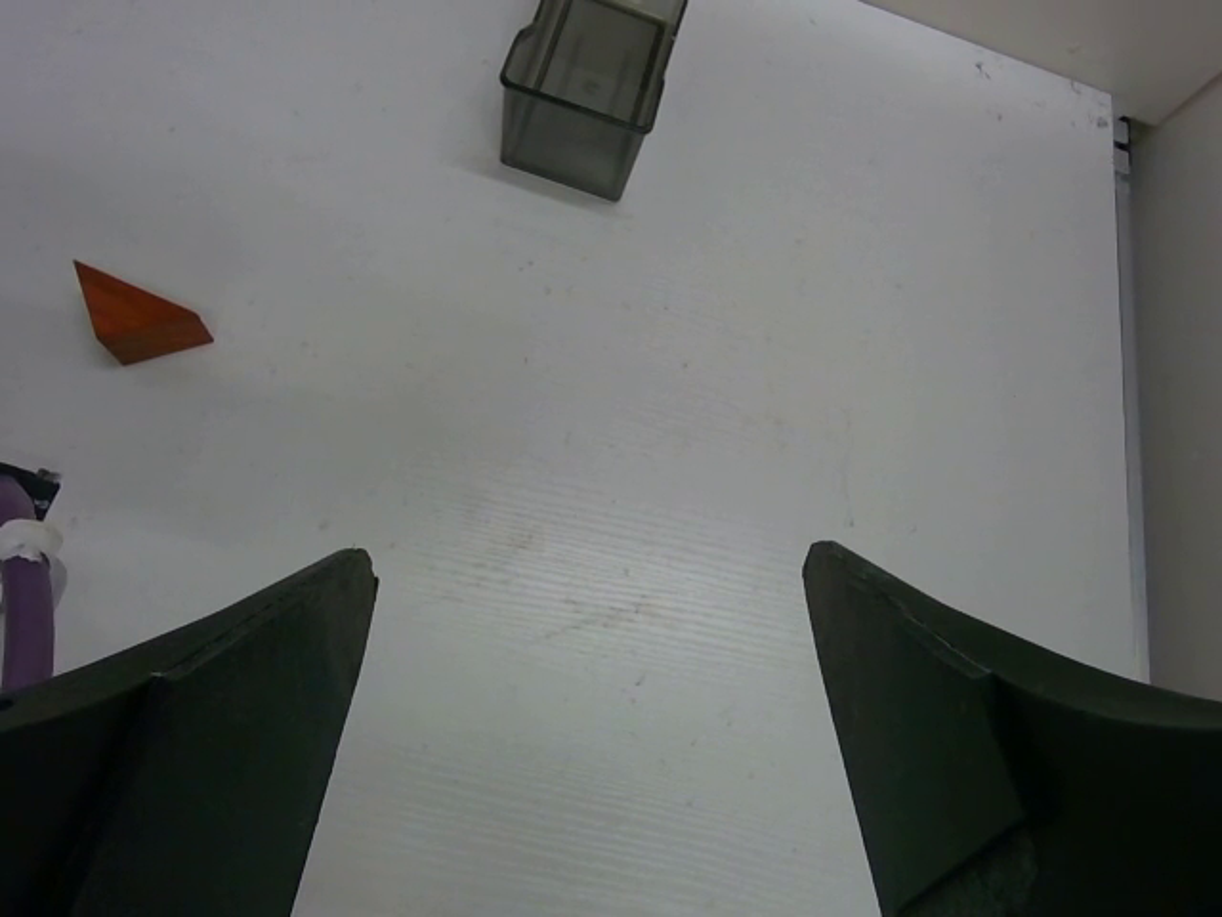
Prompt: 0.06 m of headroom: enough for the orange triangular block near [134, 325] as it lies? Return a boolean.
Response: True

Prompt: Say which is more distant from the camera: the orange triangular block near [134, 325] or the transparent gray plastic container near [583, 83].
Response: The transparent gray plastic container

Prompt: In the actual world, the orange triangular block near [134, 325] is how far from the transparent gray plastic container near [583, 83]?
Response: 0.275 m

